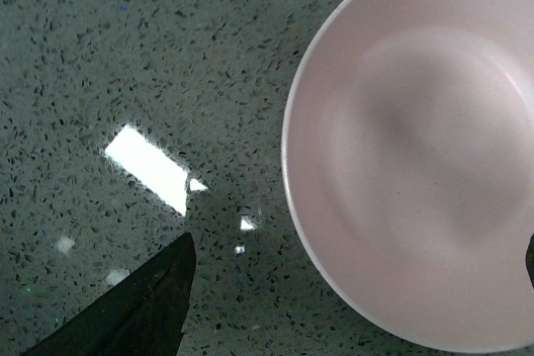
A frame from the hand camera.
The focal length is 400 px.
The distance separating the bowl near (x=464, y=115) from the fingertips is 89 mm.
